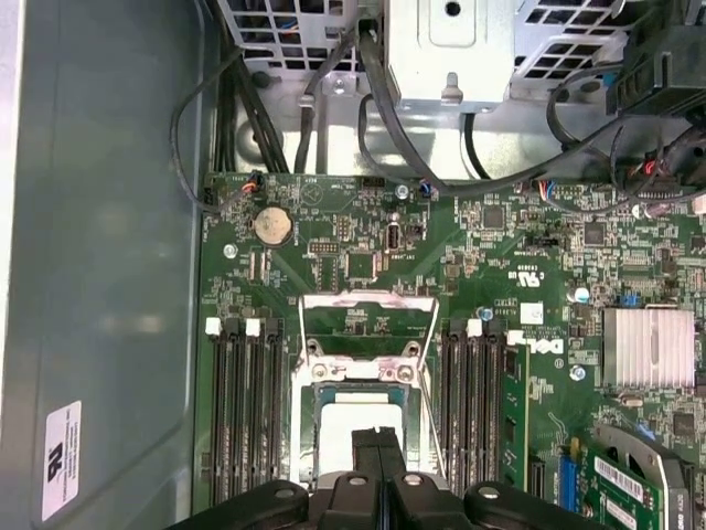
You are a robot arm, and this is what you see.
How far is the round silver battery @ [273, 226] from me, looking through this camera? I need it in centimeters.
=> Its depth is about 23.7 cm.
Need depth of the ribbed silver block @ [648, 346] from the camera. I need it in centimeters.
=> It's about 23.4 cm away.
I want the one farther from the camera, pixel [265, 497] or pixel [360, 367].
=> Pixel [360, 367], by depth.
